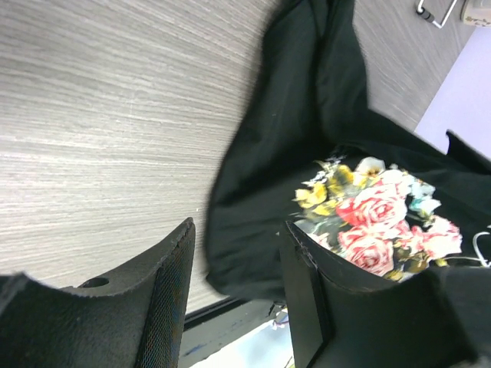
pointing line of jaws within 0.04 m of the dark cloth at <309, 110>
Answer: no
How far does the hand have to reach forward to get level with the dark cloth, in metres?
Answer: 0.191
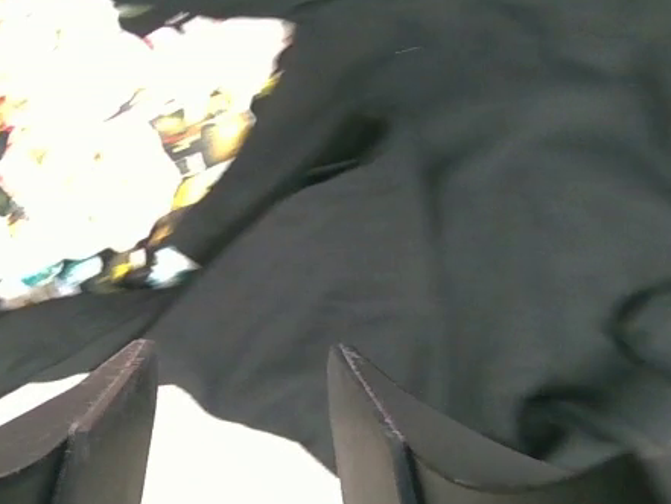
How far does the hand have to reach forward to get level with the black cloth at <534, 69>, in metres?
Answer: 0.139
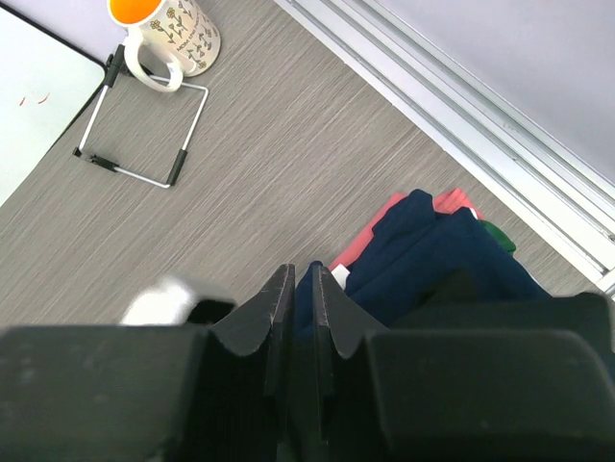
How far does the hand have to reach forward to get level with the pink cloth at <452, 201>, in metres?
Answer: 0.193
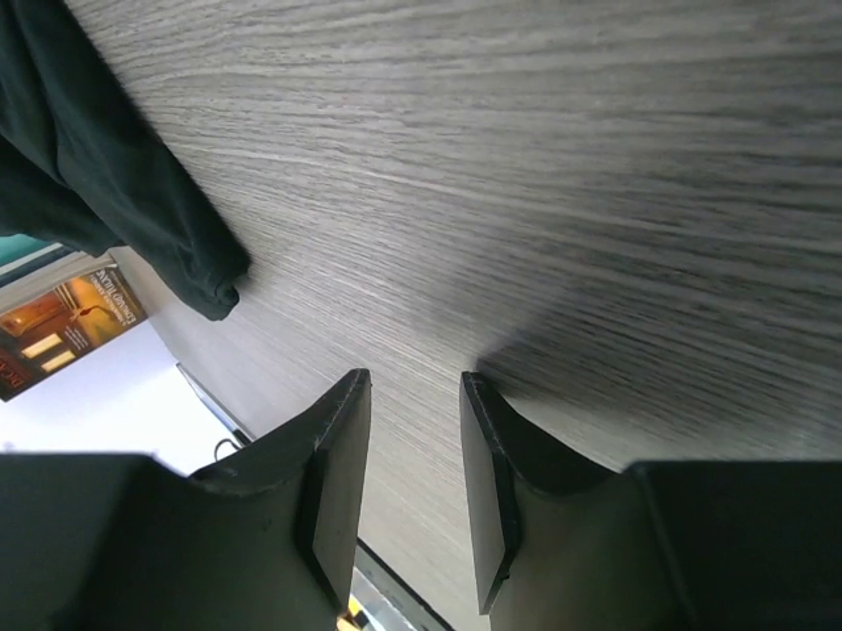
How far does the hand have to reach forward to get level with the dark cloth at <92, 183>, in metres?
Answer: 0.133
